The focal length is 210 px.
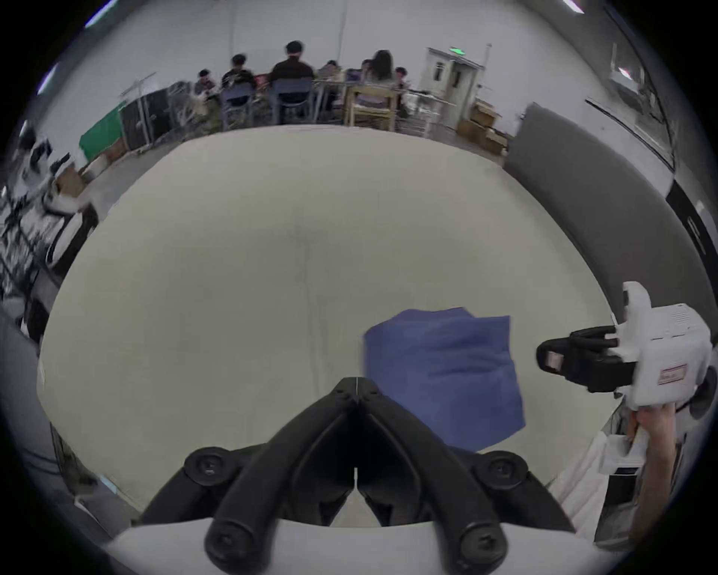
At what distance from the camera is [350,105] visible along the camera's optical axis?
6.527 feet

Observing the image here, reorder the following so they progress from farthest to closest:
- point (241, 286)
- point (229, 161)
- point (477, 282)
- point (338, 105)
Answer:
point (338, 105) → point (229, 161) → point (477, 282) → point (241, 286)

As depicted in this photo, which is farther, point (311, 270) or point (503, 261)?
point (503, 261)

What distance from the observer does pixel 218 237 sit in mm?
359

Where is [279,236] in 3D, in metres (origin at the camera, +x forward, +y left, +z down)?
(0.375, 0.151, -0.098)

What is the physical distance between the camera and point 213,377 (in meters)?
0.220

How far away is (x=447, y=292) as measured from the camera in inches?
13.74

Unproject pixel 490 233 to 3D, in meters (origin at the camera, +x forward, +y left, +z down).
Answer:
(0.490, -0.353, -0.150)

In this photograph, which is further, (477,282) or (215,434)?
(477,282)

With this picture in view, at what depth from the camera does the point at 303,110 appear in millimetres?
2205

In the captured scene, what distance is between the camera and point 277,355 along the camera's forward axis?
253mm

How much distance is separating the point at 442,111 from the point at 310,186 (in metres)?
6.639

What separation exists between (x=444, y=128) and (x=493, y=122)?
139.7 centimetres

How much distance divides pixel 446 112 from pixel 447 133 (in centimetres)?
130.0

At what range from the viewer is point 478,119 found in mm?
3729

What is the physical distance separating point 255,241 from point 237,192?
219 millimetres

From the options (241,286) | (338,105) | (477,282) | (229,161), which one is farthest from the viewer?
(338,105)

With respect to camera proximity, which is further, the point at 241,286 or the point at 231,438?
the point at 241,286

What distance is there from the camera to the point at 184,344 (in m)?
0.234

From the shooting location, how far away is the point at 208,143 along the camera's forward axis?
74.0 cm

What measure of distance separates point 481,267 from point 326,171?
1.599ft

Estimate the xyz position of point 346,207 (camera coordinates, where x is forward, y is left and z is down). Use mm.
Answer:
(452, 29, -180)

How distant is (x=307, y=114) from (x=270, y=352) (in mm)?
3113
